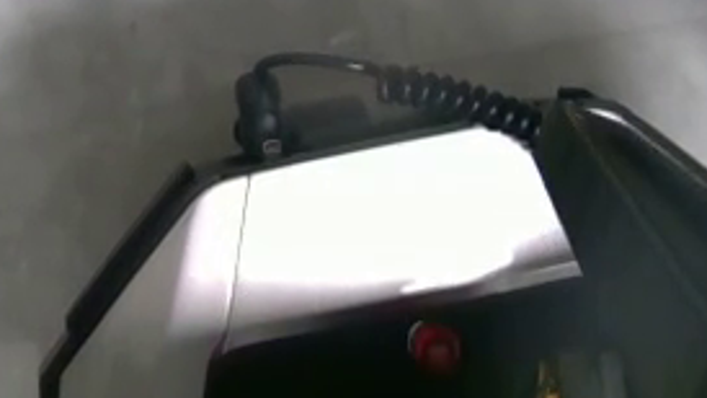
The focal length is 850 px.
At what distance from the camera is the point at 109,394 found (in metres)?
0.462

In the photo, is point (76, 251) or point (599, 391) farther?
point (76, 251)

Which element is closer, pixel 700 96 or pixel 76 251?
pixel 76 251

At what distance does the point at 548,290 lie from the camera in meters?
0.515

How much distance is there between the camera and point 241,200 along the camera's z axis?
0.450m

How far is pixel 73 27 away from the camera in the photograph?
635mm

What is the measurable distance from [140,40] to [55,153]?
0.116 meters

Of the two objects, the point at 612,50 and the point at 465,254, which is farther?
the point at 612,50

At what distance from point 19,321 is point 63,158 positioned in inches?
5.85

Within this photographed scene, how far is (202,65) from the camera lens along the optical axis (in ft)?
2.205

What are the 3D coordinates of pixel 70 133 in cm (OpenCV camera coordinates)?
(-22.8, -5.3, 65.5)

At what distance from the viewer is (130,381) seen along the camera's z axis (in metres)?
0.460

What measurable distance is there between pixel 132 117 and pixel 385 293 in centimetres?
29.1

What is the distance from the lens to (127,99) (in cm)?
66.2

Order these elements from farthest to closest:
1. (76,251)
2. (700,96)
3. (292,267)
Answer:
(700,96) → (76,251) → (292,267)

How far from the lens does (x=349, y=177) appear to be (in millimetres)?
461

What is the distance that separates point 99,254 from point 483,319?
1.106 ft

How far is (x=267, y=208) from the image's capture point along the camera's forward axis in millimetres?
455

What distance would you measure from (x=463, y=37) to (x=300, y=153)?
1.010ft

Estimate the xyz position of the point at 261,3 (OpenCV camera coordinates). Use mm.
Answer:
(-74, -156, 673)

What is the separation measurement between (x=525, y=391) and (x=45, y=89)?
411 mm

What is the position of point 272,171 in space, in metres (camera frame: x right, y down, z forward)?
(-0.044, -0.014, 0.450)

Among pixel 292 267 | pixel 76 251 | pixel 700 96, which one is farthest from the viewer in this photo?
pixel 700 96
